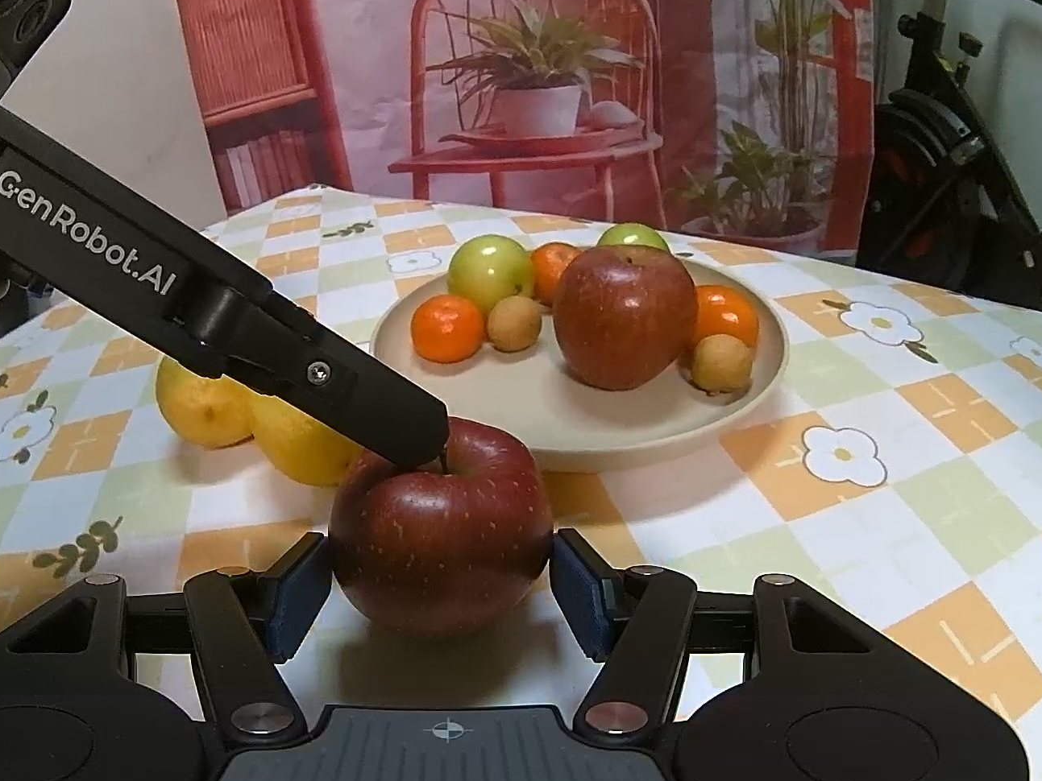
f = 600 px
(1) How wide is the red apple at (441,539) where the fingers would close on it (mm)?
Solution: 53 millimeters
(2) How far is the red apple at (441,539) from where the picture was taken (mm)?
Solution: 123 millimeters
